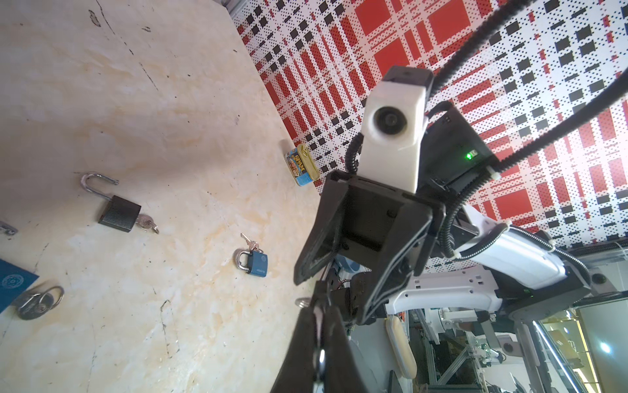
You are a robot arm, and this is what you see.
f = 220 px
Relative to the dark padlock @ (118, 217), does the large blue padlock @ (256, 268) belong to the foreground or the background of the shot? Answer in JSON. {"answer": "the background"}
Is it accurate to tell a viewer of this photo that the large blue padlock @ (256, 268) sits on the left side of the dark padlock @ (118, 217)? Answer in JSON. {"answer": "no"}
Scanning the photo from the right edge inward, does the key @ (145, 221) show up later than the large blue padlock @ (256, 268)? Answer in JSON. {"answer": "yes"}
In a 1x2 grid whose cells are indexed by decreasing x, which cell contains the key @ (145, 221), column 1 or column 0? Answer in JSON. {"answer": "column 1"}
